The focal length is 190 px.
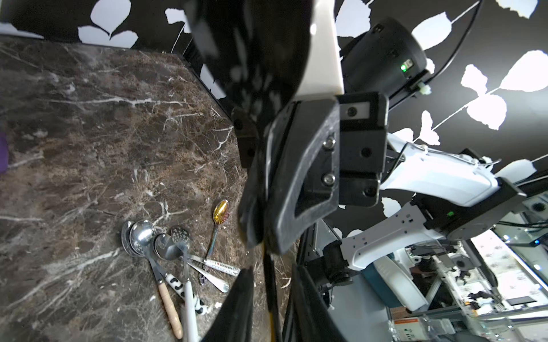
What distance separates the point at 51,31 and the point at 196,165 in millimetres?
354

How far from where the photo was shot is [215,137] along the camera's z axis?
57.6 cm

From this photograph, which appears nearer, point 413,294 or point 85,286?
point 85,286

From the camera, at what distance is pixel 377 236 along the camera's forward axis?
1.369 ft

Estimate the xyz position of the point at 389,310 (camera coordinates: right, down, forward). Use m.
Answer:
(0.499, 0.563, 0.796)

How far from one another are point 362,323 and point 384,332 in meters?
0.167

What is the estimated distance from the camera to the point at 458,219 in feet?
1.007

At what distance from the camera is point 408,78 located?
16.5 centimetres

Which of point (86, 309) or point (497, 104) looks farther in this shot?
point (497, 104)

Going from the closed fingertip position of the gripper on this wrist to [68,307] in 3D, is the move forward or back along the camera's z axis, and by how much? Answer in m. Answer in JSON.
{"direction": "forward", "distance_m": 0.123}

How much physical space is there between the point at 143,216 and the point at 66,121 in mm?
191

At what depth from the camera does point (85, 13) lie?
0.387 metres

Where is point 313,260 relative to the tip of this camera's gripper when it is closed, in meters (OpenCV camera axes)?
(0.125, 0.200, 0.448)

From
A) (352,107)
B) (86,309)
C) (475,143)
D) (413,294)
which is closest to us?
(352,107)

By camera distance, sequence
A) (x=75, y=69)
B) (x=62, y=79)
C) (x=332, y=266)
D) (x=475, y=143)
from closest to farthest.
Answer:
(x=62, y=79), (x=75, y=69), (x=332, y=266), (x=475, y=143)

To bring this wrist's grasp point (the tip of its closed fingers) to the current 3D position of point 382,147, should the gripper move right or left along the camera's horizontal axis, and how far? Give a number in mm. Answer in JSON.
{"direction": "right", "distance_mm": 68}

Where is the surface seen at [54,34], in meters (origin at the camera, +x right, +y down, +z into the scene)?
(-0.419, -0.242, 0.372)

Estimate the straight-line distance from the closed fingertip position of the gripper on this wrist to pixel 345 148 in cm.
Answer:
8.3

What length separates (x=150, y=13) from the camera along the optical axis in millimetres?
492

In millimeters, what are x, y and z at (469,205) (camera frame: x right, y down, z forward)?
(308, 57, 294)

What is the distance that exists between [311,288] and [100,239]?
0.325 meters

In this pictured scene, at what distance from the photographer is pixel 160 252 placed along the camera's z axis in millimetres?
314

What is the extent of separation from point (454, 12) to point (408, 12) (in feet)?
0.345

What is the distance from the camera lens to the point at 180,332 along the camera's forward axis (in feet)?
0.896

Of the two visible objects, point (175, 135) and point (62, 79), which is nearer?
point (62, 79)

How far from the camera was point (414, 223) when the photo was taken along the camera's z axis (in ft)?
1.175

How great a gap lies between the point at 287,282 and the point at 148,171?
399 mm
